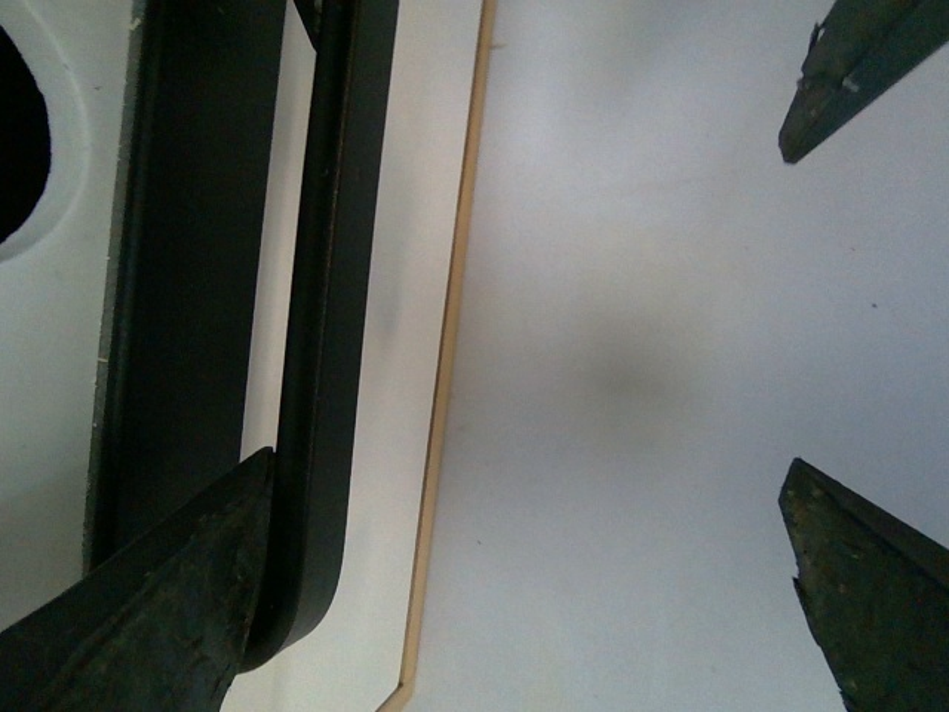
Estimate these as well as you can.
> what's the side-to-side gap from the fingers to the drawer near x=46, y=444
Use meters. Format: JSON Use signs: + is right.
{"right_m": -0.073}
